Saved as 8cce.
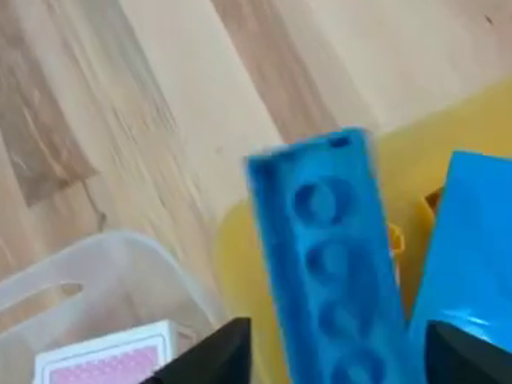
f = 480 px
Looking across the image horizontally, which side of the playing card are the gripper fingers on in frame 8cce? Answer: right
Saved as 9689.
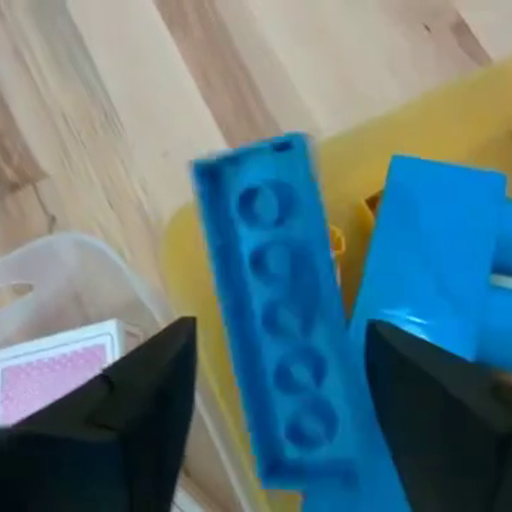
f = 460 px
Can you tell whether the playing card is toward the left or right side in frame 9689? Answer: left
